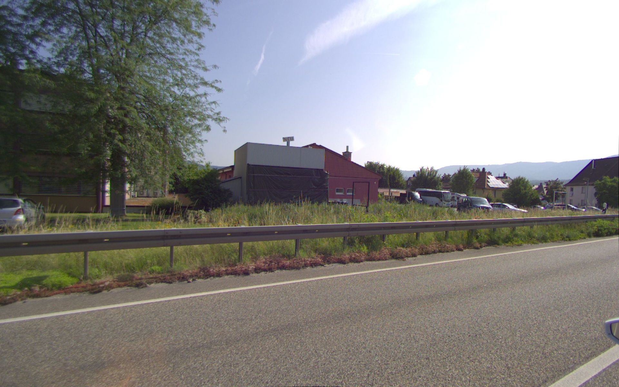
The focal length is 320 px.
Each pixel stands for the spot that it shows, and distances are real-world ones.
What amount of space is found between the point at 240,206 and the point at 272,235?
44.0 feet

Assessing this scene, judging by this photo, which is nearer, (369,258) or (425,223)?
(369,258)

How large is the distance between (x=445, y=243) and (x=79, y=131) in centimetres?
1715

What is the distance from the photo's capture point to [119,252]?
6.22m

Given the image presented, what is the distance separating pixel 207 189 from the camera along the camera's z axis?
23181mm

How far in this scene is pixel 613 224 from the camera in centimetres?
1504

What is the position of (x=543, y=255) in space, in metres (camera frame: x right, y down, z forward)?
(6.15, 1.52, 8.41)

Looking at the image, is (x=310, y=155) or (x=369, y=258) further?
(x=310, y=155)

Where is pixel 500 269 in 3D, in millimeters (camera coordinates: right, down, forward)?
(3971, 1491, 6665)

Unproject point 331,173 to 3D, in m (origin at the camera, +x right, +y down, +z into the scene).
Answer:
(2.04, -2.14, 32.08)

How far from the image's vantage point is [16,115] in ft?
55.9

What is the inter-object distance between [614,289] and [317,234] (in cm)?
540

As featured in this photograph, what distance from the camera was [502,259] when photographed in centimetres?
789

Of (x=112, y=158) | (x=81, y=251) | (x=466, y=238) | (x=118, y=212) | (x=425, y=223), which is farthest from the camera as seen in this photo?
(x=118, y=212)

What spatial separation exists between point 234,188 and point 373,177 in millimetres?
15774

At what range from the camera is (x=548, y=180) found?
71.1 metres

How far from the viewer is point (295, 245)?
734 centimetres

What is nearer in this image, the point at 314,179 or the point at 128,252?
the point at 128,252

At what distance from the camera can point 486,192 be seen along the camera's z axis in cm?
6934

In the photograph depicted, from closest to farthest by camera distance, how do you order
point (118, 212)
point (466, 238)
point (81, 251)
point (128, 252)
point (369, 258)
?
1. point (81, 251)
2. point (128, 252)
3. point (369, 258)
4. point (466, 238)
5. point (118, 212)

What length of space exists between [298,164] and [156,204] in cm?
1255

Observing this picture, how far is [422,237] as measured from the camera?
30.3ft

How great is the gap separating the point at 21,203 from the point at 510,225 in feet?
65.8
